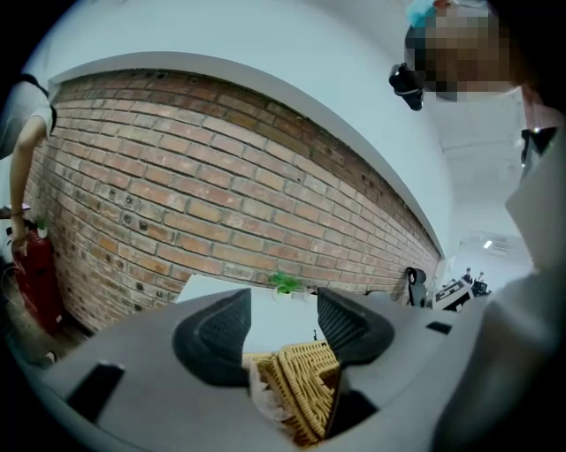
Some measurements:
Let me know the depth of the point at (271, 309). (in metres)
About 0.364 m.
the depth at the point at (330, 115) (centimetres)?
About 37.4 cm.
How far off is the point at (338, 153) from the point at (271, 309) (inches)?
About 26.5 in.
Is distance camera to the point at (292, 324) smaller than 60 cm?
Yep.
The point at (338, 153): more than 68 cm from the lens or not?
Nope.
